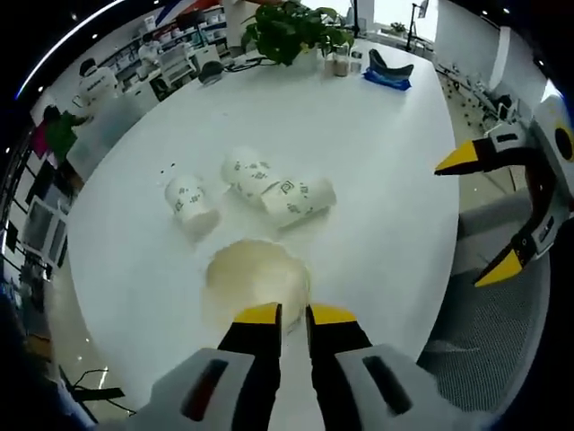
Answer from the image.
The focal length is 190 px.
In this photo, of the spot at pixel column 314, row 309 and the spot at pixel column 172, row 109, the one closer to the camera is the spot at pixel column 314, row 309.
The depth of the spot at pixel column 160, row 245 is 29 cm.
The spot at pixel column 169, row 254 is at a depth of 28 cm.
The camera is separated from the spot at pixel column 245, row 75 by 62 cm.
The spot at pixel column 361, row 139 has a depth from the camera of 36 cm.
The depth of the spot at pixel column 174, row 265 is 27 cm.
